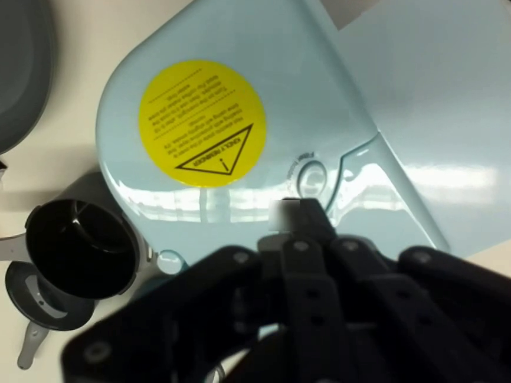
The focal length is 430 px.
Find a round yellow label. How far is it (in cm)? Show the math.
Location: (202, 119)
Edge pixels: (138, 123), (265, 123)
Apparent span = 265 − 138 = 127 px
Actual span ≈ 6.3 cm
Depth = focal length × actual span / apparent span = 430 × 6.3 / 127 = 21.3 cm
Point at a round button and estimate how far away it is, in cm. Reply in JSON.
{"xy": [312, 177], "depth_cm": 21.1}
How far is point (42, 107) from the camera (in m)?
0.42
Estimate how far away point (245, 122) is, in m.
0.21
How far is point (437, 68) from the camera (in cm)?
18.9
